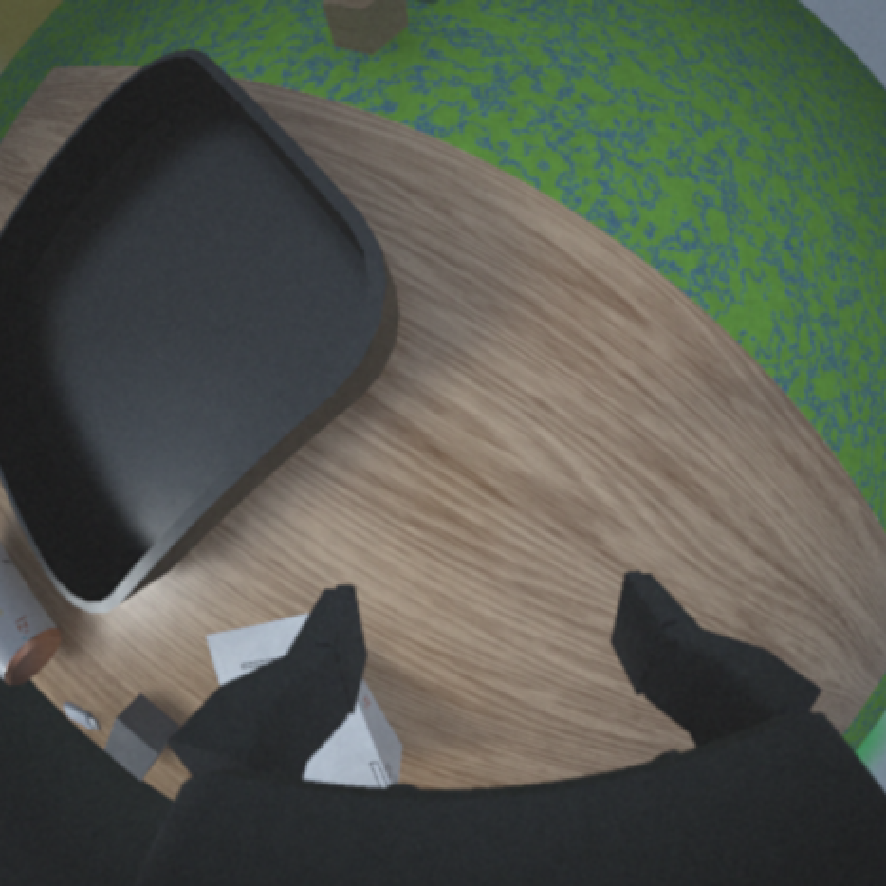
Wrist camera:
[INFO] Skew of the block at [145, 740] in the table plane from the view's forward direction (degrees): 42°
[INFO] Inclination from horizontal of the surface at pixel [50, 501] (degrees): 90°
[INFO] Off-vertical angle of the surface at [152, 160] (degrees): 90°
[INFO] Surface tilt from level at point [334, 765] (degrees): 22°
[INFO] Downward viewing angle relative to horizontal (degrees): 85°
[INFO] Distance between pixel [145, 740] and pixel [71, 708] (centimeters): 14.5 cm
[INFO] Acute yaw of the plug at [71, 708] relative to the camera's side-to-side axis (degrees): 2°
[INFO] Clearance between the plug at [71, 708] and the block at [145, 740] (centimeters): 4.0 cm
